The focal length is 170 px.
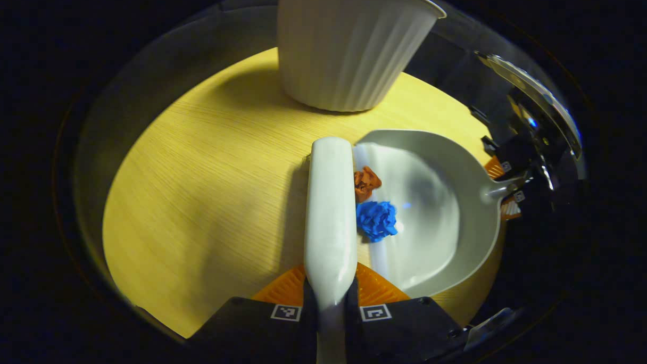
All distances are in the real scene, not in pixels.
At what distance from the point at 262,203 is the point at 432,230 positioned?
0.205 meters

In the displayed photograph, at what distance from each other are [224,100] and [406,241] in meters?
0.363

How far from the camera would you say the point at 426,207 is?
182 mm

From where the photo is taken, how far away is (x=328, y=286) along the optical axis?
0.290 feet

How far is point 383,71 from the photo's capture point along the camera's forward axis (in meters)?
0.150

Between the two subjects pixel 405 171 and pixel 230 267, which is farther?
pixel 405 171

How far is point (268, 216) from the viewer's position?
167 millimetres

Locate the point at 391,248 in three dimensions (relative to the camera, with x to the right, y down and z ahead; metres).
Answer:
(0.073, 0.081, 0.161)

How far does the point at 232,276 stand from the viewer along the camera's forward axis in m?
0.136

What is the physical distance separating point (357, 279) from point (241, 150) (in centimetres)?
20.3

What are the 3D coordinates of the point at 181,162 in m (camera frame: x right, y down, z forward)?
(-0.201, -0.034, 0.177)

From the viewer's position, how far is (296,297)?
0.262 feet

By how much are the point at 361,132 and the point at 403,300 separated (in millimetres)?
220

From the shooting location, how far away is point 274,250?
0.154 metres

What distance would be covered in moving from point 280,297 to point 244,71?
43.3cm

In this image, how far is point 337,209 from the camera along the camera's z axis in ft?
0.386

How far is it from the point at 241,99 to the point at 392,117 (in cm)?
25.5

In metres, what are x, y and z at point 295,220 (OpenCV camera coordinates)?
(-0.029, 0.045, 0.168)

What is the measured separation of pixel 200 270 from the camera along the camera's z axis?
0.130 meters

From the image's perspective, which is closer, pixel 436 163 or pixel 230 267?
pixel 230 267

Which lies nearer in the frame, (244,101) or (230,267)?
(230,267)
